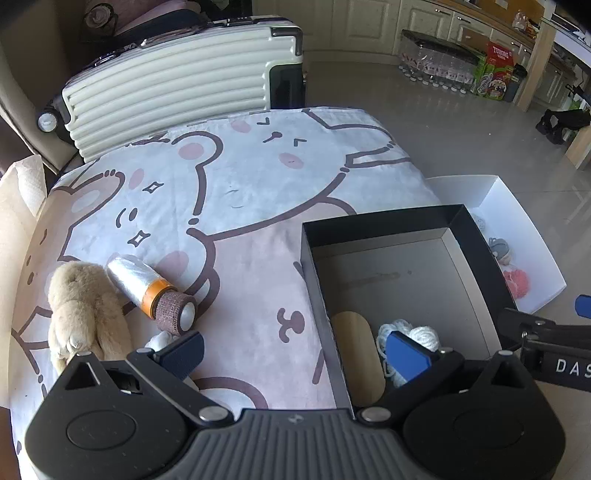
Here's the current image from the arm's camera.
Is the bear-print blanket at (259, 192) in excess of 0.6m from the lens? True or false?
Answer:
False.
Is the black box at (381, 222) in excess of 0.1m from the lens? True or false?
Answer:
True.
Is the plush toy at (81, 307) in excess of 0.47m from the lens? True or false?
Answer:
False.
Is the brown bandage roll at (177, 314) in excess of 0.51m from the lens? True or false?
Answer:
False.
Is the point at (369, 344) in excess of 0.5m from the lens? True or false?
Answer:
False.
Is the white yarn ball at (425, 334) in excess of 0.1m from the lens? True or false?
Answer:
True.
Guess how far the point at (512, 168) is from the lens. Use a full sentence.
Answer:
The distance between the lens and the point at (512, 168) is 0.724m.
